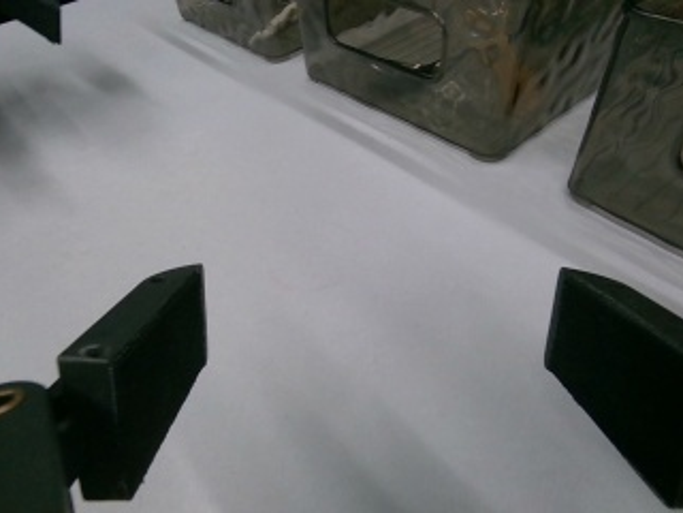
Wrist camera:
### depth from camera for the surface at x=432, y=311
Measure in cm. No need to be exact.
Approximately 17 cm.

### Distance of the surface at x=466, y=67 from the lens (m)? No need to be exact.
Approximately 0.20 m.

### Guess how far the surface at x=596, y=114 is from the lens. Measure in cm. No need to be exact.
Approximately 18 cm.

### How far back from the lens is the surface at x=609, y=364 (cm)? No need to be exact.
Approximately 8 cm.

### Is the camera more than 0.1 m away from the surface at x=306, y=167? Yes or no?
Yes.

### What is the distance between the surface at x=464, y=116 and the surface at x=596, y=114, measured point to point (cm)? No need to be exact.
Approximately 6 cm.

